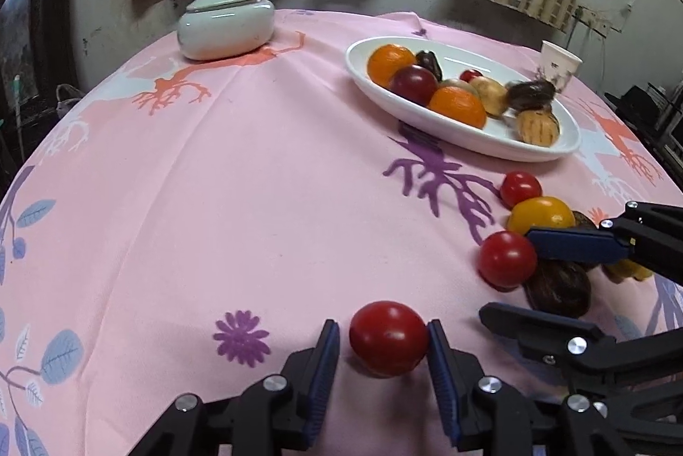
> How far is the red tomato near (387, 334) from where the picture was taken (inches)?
4.2 inches
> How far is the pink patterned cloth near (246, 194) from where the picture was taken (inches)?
6.4 inches
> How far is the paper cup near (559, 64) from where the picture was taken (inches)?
13.4 inches
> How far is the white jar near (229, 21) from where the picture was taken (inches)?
9.7 inches
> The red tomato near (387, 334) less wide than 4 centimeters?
yes
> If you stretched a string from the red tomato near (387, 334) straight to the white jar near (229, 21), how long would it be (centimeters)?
37.9 centimeters
